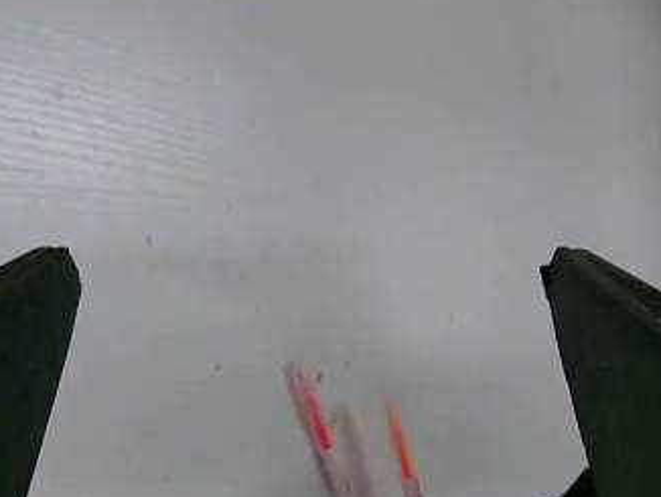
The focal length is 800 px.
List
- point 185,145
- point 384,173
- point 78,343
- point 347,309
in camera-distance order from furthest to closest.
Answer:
1. point 384,173
2. point 347,309
3. point 185,145
4. point 78,343

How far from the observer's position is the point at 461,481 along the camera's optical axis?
53.4cm

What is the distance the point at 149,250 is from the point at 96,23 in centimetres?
10.9

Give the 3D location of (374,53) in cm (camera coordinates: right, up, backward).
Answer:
(2.8, 12.6, -50.5)

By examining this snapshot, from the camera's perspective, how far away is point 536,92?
0.651 m

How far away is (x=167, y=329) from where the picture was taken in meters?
0.382

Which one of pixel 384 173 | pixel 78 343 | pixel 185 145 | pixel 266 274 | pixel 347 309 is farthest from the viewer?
pixel 384 173

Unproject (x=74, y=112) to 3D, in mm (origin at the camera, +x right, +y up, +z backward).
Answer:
(-115, 61, -354)

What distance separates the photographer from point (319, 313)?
17.88 inches

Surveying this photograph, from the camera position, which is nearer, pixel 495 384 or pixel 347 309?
pixel 347 309

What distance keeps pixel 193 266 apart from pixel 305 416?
108 millimetres

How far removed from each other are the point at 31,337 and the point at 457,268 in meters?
0.440

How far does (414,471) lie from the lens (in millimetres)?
501

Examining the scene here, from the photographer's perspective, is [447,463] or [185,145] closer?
[185,145]

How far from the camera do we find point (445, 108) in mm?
556

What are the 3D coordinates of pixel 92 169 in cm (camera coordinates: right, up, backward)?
(-10.8, 3.6, -35.9)

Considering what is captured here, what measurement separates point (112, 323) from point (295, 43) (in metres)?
0.194

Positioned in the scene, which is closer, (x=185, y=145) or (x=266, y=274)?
(x=185, y=145)

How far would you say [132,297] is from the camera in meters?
0.370

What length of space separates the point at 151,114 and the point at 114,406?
0.450 feet

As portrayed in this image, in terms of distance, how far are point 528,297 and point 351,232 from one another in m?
0.200

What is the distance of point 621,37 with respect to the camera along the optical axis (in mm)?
783

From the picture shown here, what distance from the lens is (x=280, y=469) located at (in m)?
0.425
